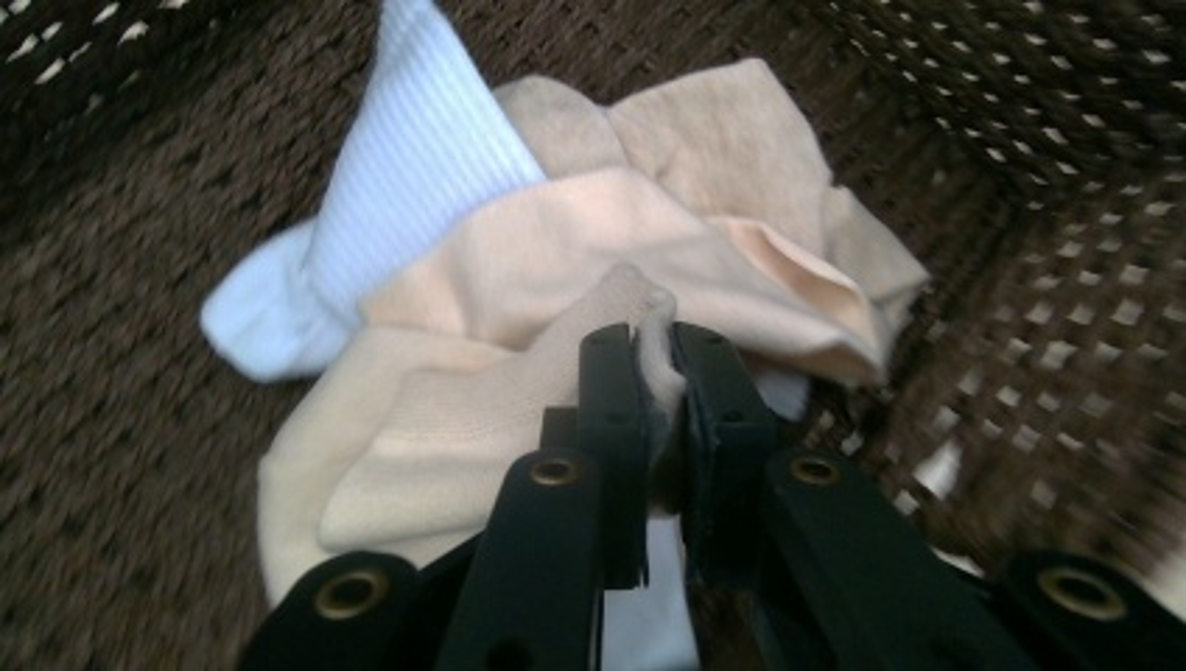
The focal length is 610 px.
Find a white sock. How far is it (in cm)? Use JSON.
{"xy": [434, 157], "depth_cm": 15.9}
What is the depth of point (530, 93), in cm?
17.7
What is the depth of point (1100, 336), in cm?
14.6
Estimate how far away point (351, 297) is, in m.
0.163
